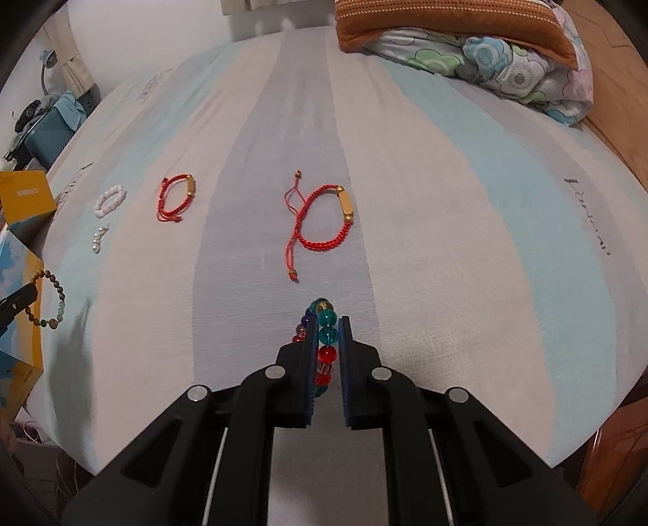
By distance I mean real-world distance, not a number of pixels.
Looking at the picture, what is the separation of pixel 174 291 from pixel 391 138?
0.306 meters

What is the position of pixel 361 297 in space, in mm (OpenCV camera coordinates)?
(24, 26, 189)

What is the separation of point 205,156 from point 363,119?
9.18 inches

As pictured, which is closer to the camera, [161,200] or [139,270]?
[139,270]

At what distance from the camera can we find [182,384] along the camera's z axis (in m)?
0.157

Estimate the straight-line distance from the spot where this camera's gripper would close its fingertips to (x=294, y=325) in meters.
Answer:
0.059

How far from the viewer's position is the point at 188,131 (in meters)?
0.350

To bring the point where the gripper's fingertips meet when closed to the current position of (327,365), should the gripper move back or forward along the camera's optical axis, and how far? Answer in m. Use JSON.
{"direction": "back", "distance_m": 0.019}

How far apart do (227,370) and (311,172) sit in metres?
0.208

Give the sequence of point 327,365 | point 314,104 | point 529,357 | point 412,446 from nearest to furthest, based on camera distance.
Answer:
point 412,446 < point 327,365 < point 529,357 < point 314,104

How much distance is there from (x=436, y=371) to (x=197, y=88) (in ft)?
2.585

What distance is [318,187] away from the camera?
0.244 m

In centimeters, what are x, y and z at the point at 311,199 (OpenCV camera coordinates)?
(-1.9, -6.2, 23.5)

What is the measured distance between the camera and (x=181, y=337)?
0.175 m

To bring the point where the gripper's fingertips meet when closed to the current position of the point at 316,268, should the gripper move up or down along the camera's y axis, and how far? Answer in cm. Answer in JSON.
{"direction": "up", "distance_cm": 3.2}

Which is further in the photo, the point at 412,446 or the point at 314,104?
the point at 314,104

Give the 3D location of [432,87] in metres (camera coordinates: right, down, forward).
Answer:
(0.224, -0.389, 0.415)

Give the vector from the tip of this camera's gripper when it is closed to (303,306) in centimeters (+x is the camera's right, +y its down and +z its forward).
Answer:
(-2.2, -0.4, 5.8)

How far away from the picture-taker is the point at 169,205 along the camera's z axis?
24.6 cm

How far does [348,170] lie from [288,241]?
10.7cm

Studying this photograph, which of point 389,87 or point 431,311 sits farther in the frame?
point 389,87

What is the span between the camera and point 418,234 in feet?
0.698

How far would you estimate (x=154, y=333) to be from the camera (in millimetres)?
176

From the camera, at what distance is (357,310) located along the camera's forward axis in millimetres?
184

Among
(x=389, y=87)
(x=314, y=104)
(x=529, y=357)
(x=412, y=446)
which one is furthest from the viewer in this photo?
(x=389, y=87)

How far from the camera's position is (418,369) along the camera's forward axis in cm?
16.1

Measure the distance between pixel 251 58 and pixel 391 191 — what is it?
2.404 ft
